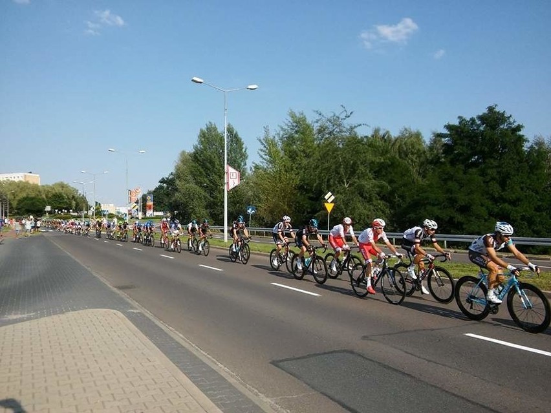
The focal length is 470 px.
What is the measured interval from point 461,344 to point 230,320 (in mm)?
3846

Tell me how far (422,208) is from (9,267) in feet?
96.1

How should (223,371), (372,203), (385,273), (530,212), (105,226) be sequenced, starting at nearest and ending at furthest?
(223,371) → (385,273) → (530,212) → (372,203) → (105,226)

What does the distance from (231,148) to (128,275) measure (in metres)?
53.1

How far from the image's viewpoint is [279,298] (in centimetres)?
1049

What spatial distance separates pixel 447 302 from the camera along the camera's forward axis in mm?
9547

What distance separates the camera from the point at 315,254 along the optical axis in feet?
44.1

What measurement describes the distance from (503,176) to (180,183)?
134 feet

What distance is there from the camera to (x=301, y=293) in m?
11.1

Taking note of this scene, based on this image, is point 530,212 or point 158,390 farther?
point 530,212

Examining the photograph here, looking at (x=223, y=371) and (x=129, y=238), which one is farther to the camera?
(x=129, y=238)

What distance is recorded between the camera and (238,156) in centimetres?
6769

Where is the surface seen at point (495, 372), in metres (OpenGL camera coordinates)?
(2.53, -1.91, -5.42)

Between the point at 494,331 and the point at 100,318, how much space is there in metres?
6.35

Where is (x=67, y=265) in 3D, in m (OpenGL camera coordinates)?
(-7.86, -2.25, -17.80)

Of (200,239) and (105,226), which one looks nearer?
(200,239)

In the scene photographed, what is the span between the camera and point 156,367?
207 inches

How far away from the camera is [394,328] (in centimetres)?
761

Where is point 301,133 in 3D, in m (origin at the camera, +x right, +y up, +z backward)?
(3.16, 9.03, -58.19)

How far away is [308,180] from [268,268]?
30.4 m

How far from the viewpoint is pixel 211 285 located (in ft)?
41.4

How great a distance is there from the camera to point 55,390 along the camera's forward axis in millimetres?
4461

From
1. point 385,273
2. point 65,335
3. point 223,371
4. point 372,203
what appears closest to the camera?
point 223,371
